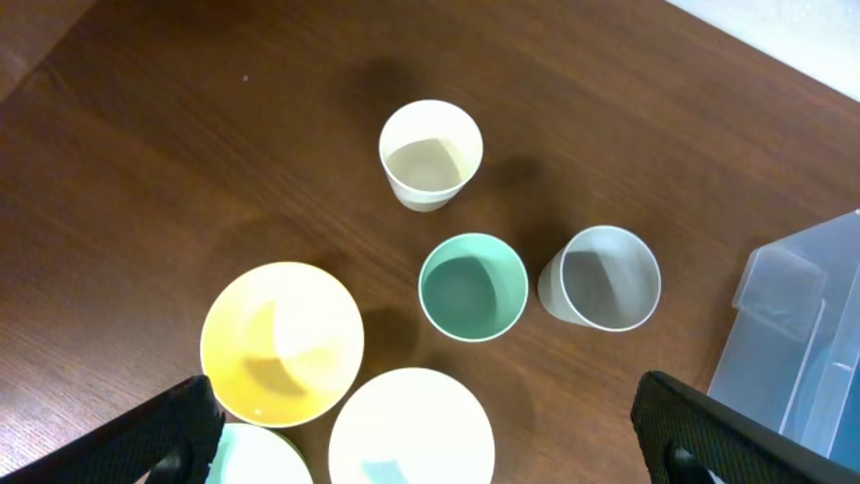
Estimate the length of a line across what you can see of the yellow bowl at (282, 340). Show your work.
Physical size ≈ 12.1 cm
Opposite edges: (247, 272), (318, 414)
Size in pixels = √((318 - 247)² + (414 - 272)²) = 159 px
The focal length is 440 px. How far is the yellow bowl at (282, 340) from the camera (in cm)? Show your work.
Depth = focal length × physical size / size in pixels = 440 × 12.1 / 159 = 33.5 cm
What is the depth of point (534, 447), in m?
0.367
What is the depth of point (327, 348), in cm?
36.9
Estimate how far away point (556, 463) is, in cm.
36.6
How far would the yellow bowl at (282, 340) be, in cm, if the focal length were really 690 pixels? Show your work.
Depth = focal length × physical size / size in pixels = 690 × 12.1 / 159 = 52.5 cm
